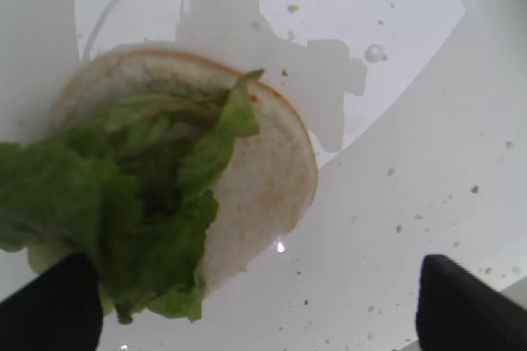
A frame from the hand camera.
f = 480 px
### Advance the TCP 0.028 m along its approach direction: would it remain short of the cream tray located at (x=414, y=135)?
Yep

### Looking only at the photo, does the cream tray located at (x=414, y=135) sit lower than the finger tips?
Nope.

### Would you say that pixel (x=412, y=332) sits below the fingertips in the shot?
Yep.

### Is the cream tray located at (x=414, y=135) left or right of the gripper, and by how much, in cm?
It comes to 5.4 cm right.

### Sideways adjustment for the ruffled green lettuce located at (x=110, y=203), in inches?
1.4 in left to line up with the ruffled green lettuce located at (x=110, y=203).

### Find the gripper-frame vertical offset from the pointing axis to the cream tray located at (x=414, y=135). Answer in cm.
The TCP, moving up or down in the end effector's frame to center on the cream tray located at (x=414, y=135), needs to go 2.1 cm up.

